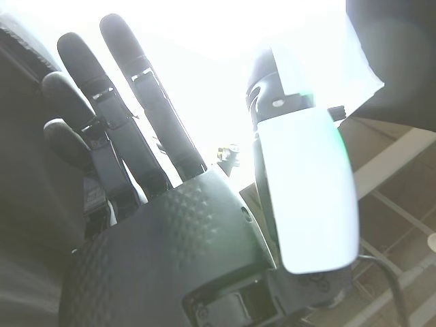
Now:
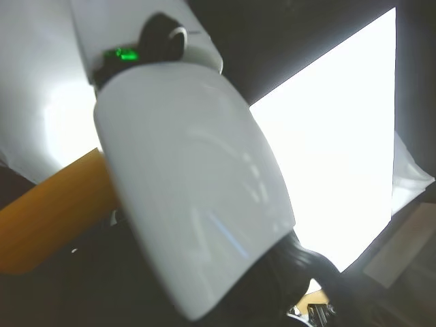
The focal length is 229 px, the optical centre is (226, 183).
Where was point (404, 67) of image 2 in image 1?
out of view
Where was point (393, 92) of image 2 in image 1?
out of view
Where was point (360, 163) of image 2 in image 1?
[298, 48]
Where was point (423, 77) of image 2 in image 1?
out of view
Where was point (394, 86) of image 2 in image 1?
out of view
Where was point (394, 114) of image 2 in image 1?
out of view
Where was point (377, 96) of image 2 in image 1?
out of view
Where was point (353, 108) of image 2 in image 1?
out of view
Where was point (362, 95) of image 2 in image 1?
out of view
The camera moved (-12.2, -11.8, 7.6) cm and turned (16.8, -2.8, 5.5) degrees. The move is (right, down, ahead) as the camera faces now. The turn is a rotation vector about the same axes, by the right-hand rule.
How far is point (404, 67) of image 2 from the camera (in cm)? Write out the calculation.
Same point in image 1: out of view, so can't triangulate
Depth by eye ≈ 39.2 cm
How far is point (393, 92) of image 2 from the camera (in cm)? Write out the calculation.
Same point in image 1: out of view, so can't triangulate
Depth by eye ≈ 41.8 cm
